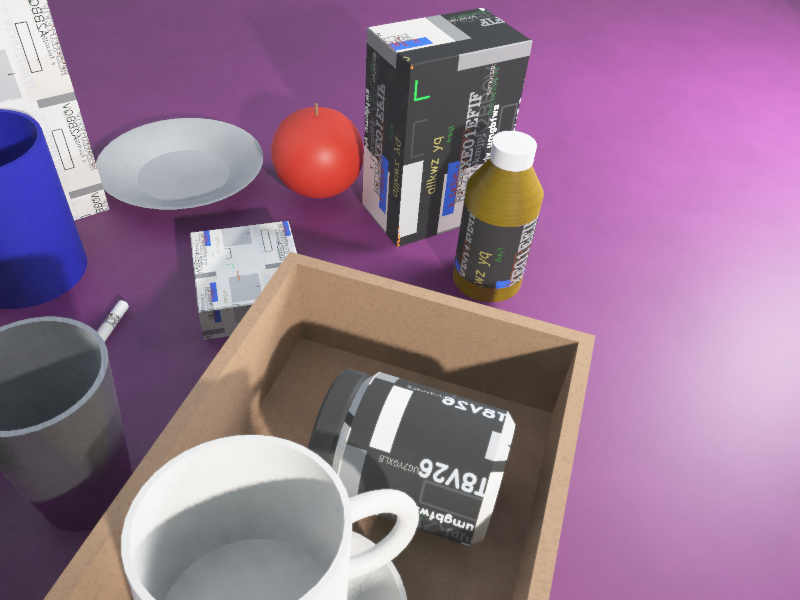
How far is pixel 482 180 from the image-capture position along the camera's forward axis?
1.550ft

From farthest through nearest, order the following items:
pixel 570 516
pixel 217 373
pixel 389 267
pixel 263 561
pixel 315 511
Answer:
pixel 389 267 → pixel 570 516 → pixel 217 373 → pixel 263 561 → pixel 315 511

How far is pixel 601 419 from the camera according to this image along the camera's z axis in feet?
1.497

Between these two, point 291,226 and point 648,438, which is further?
point 291,226

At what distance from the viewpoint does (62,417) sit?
30.4 cm

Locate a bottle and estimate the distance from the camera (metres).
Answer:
[498,220], 0.474 metres

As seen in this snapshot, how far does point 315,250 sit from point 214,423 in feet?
0.702

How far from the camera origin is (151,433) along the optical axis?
0.428m

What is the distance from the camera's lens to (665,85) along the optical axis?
2.650 feet

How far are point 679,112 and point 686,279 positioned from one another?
289 millimetres

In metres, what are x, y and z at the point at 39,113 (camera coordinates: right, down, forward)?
(-0.265, -0.137, 0.499)

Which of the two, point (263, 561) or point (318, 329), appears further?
point (318, 329)

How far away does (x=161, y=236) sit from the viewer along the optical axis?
1.841 feet

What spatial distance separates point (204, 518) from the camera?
32.4 cm

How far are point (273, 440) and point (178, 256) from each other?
287 millimetres

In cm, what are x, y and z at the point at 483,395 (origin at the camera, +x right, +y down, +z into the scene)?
(5.7, 6.5, 46.1)

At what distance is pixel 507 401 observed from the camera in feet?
1.504

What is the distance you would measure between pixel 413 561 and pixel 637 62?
707mm

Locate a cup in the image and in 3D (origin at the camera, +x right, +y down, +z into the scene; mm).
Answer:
(72, 444), at (-154, 68, 320)
